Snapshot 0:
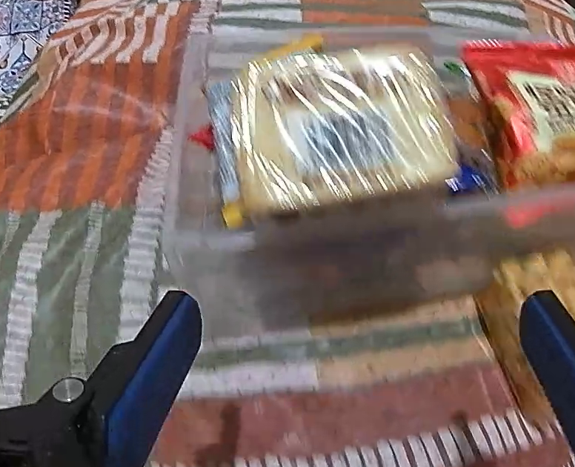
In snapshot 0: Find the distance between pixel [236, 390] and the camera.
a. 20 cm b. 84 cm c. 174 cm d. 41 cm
a. 20 cm
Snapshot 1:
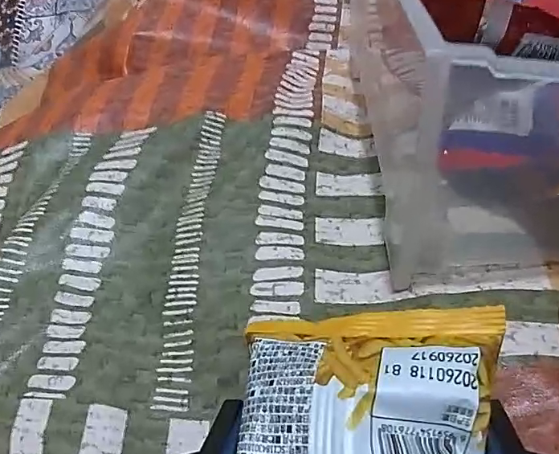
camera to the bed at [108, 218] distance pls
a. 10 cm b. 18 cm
b. 18 cm
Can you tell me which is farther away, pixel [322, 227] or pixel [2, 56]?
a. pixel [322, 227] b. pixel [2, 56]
b. pixel [2, 56]
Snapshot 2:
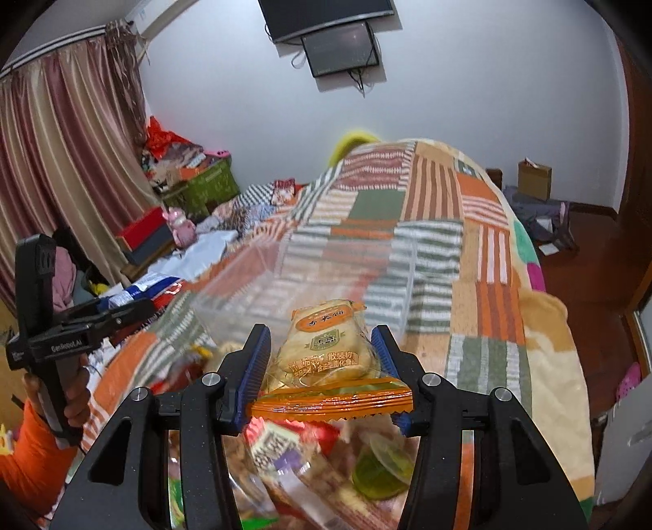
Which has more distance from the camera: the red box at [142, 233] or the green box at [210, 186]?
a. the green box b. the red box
a. the green box
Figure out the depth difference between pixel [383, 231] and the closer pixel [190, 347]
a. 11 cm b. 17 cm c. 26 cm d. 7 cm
a. 11 cm
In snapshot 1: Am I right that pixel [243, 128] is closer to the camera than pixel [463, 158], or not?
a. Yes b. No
b. No
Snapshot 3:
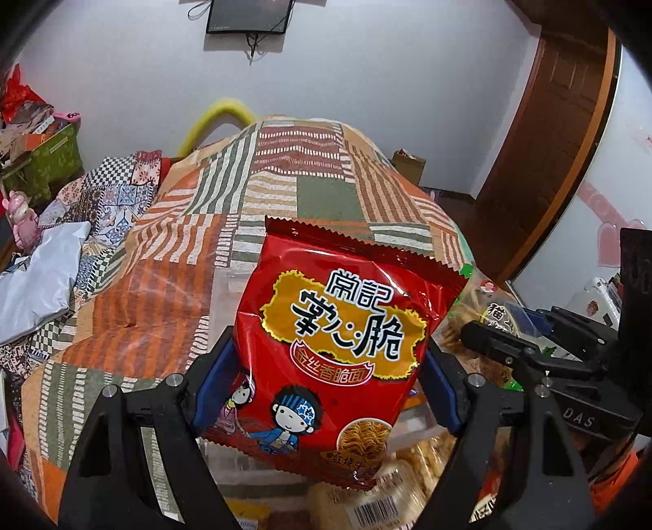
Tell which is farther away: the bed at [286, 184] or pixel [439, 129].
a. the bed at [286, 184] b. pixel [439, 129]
b. pixel [439, 129]
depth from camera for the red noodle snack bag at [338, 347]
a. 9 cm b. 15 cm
a. 9 cm
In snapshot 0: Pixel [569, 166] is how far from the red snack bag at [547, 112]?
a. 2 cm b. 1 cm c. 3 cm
c. 3 cm
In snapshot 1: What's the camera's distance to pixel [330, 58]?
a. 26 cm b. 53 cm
a. 26 cm
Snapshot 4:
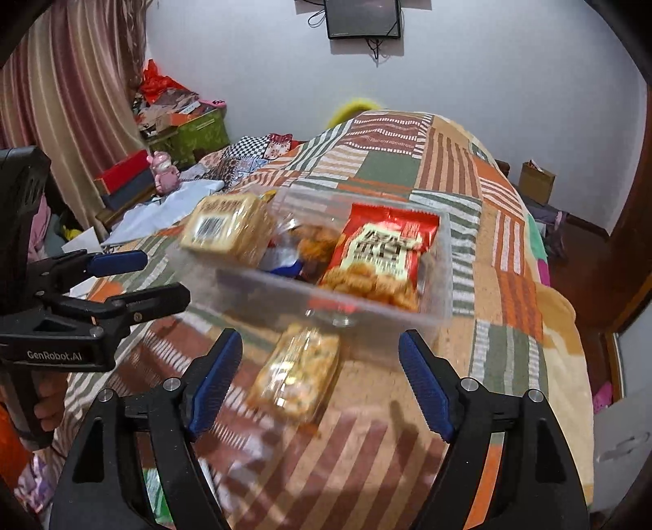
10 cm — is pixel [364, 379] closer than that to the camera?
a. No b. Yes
a. No
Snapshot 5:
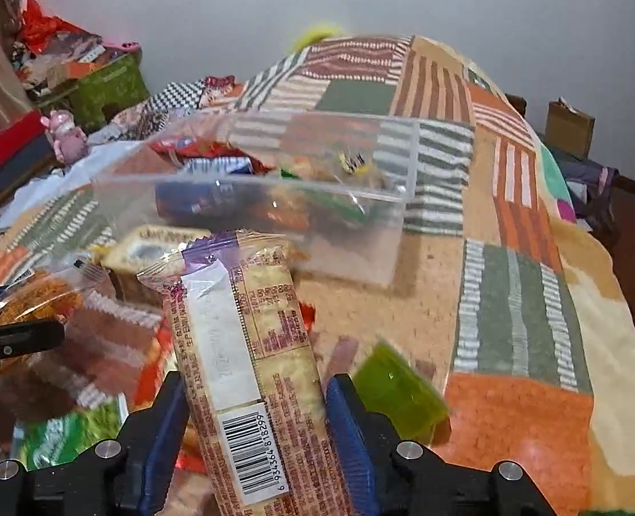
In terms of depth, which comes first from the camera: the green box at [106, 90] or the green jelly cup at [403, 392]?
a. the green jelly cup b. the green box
a. the green jelly cup
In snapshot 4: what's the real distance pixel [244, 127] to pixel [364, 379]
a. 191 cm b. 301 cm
a. 191 cm
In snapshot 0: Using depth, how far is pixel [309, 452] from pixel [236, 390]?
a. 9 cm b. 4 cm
b. 4 cm
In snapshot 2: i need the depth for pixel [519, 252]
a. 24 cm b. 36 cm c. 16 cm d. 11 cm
b. 36 cm
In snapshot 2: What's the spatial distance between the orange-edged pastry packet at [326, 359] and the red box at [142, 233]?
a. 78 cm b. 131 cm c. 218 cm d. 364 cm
b. 131 cm
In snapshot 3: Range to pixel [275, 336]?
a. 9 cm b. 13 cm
a. 9 cm
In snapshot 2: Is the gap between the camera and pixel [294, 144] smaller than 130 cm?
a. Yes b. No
b. No
